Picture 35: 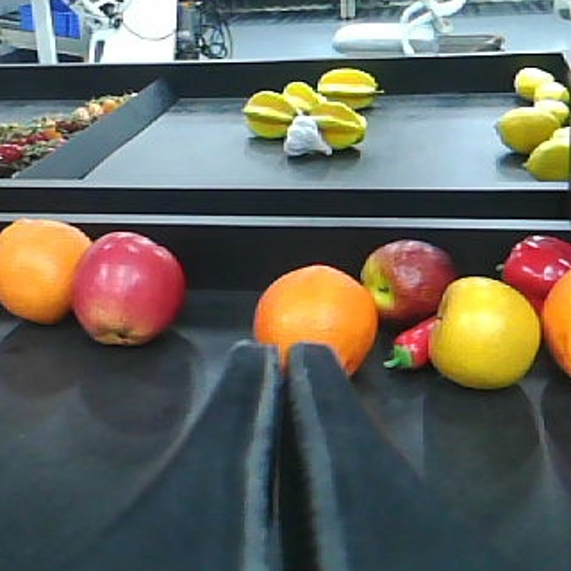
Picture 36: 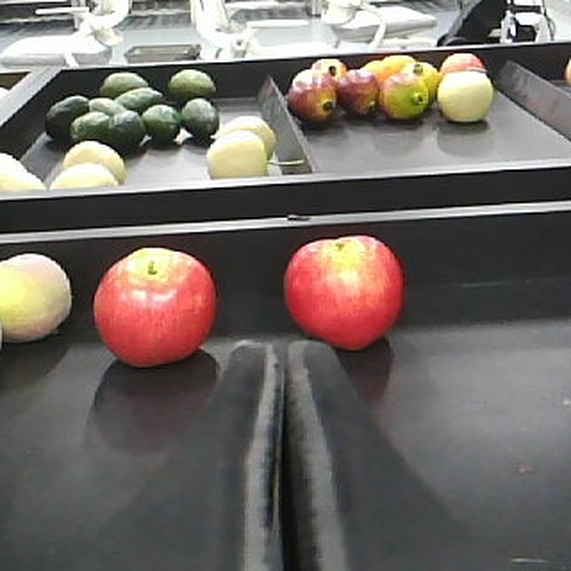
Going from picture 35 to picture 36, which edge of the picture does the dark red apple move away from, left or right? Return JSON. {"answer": "left"}
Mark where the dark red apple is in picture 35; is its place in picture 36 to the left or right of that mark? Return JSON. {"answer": "right"}
